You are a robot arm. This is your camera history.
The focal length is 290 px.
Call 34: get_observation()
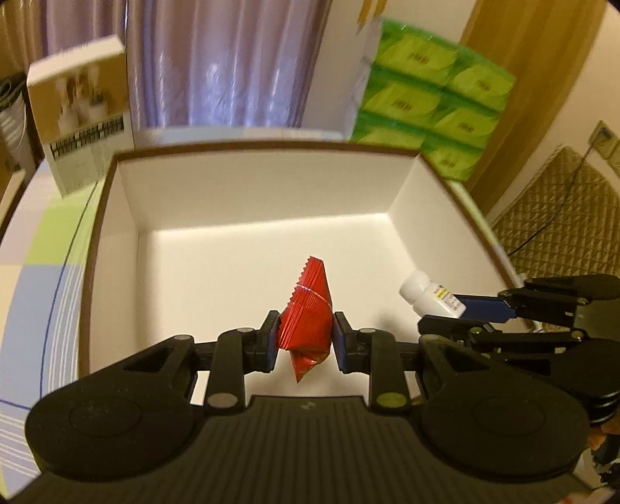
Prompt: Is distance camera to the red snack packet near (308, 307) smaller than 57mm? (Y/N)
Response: N.

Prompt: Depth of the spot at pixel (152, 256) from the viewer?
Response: Approx. 290mm.

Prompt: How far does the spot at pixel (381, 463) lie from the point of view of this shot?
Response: Approx. 41mm.

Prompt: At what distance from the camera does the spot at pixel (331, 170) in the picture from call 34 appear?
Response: Approx. 313mm.

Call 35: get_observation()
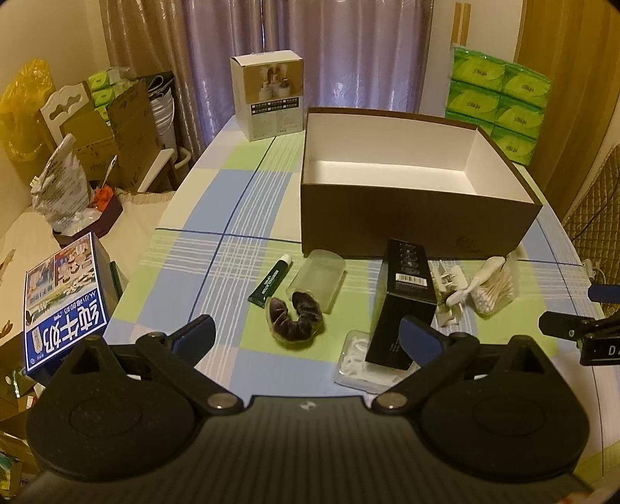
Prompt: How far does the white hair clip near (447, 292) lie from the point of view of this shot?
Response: Approx. 313mm.

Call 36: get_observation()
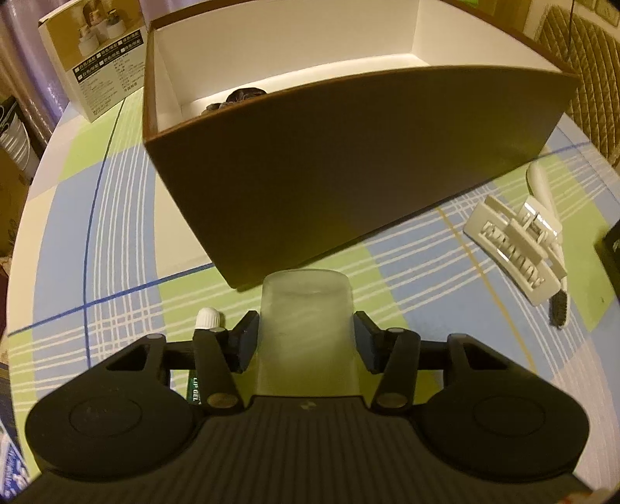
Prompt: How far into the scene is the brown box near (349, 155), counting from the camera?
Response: Approx. 119mm.

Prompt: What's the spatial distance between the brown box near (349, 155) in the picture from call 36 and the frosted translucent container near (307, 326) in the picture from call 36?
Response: Approx. 80mm.

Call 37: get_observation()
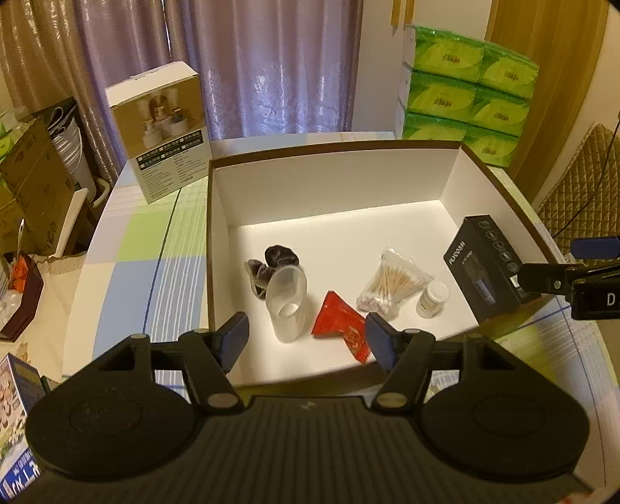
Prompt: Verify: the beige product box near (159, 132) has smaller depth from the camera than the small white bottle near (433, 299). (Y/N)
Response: N.

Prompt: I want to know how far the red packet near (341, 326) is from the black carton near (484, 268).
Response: Approx. 179mm.

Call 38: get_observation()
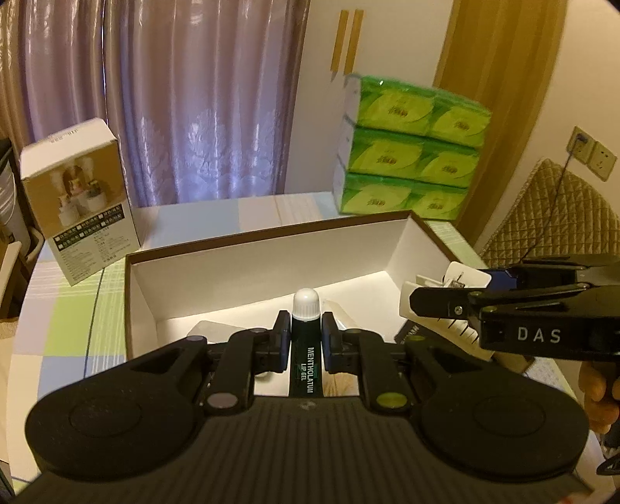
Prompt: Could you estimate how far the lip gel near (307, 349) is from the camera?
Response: Approx. 128mm.

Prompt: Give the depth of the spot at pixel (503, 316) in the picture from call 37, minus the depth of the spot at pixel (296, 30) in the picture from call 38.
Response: -767mm.

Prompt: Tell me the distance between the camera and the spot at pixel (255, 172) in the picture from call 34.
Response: Approx. 284mm.

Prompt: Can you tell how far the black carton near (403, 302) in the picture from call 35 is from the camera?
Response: Approx. 219mm.

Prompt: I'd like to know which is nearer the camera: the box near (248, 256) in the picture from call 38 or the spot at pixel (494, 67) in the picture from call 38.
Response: The box near (248, 256) in the picture from call 38.

